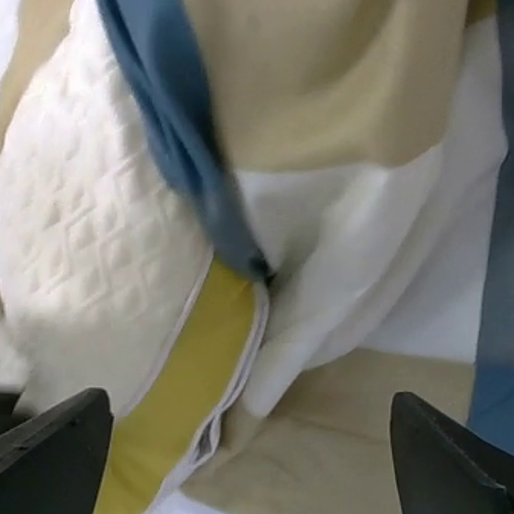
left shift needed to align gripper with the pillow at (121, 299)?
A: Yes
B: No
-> A: Yes
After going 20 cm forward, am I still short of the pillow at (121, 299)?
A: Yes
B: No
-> B: No
